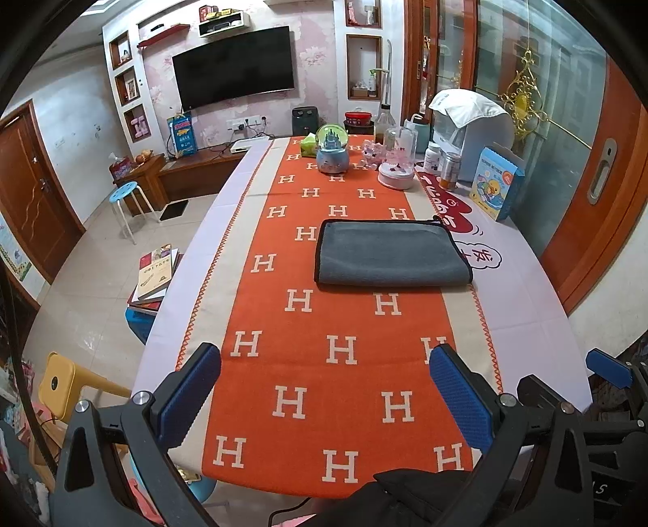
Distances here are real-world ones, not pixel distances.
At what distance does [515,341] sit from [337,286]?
0.352 meters

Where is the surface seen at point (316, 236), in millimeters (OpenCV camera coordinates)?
(-13, -81, 530)

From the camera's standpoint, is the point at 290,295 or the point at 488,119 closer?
the point at 290,295

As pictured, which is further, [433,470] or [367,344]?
[367,344]

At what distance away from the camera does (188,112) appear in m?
1.802

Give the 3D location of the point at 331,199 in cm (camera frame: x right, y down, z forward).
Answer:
(2.3, -19.6, 62.7)

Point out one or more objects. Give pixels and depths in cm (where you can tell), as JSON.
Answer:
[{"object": "glass dome", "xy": [399, 160]}, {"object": "blue box", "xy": [496, 183], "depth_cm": 51.2}, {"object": "snow globe", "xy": [332, 148], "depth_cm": 67.7}, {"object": "white appliance", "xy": [472, 126], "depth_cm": 53.1}, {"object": "blue stool", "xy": [124, 193], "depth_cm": 151.7}, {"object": "orange H-pattern runner", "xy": [316, 365], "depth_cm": 34.7}]

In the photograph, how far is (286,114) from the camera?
1935 millimetres

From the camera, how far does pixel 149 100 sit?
5.094ft

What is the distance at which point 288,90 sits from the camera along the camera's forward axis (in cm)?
172.6

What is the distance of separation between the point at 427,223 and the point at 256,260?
1.267 feet

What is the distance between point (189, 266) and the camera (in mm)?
494

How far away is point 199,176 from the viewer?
77.79 inches

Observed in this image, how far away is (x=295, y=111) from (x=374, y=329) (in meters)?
2.041

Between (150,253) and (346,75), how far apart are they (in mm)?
1965

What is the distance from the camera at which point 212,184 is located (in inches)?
80.75

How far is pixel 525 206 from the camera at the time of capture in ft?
2.076
